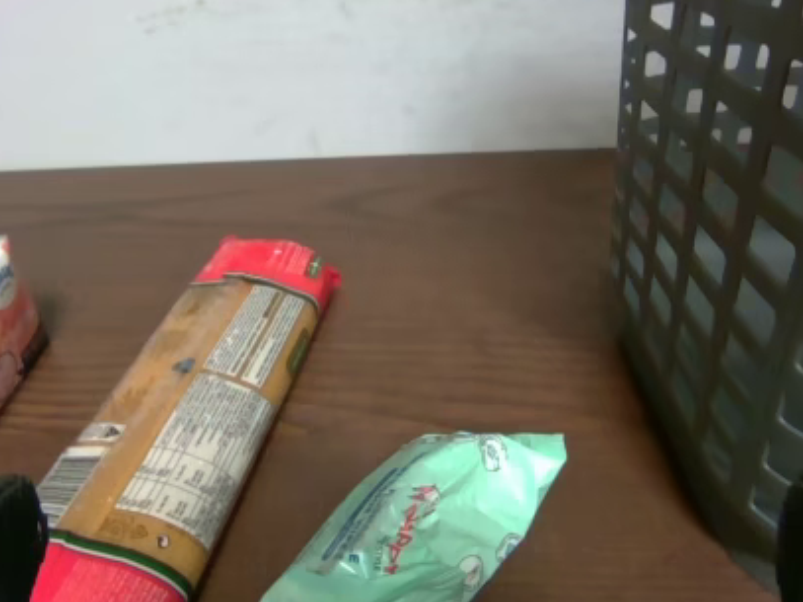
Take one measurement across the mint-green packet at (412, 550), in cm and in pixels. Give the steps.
Physical span ≈ 5.7 cm
Edge pixels: (348, 496), (472, 600)
Span in pixels = √((472 - 348)² + (600 - 496)²) = 162 px
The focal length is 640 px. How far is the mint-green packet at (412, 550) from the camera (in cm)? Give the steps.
Depth = focal length · physical span / span in pixels = 640 · 5.7 / 162 = 22.5 cm
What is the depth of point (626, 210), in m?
0.318
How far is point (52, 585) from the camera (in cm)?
23.1
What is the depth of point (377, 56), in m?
0.561
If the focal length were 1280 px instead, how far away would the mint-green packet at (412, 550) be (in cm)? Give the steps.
Depth = focal length · physical span / span in pixels = 1280 · 5.7 / 162 = 45.0 cm
